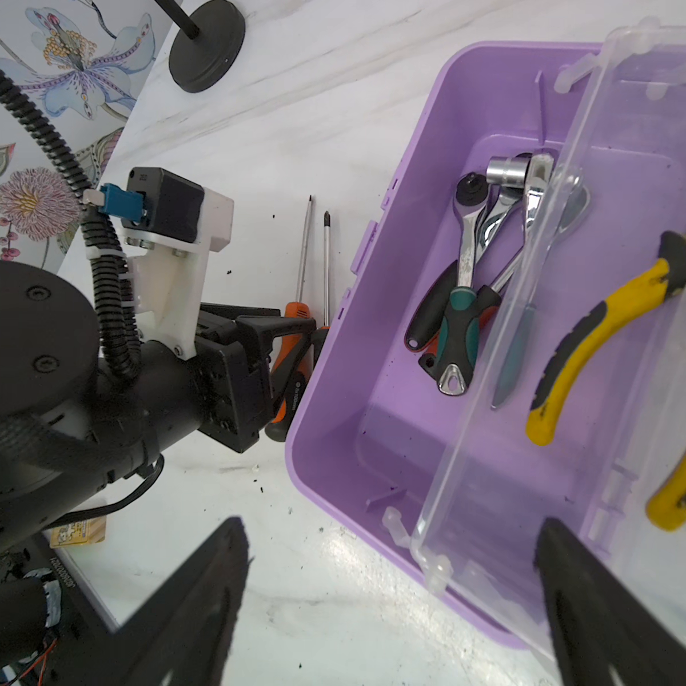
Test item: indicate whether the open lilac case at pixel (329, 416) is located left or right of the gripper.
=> To line up with the open lilac case at pixel (329, 416), the gripper must shift left.
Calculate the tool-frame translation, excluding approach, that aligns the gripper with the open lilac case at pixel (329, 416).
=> The alignment correction needed for the open lilac case at pixel (329, 416) in the gripper's frame is 3.5cm to the left and 7.1cm down.
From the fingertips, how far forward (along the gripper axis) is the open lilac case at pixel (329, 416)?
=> The along-axis distance from the fingertips to the open lilac case at pixel (329, 416) works out to 13.2cm.
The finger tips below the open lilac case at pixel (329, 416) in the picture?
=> Yes.
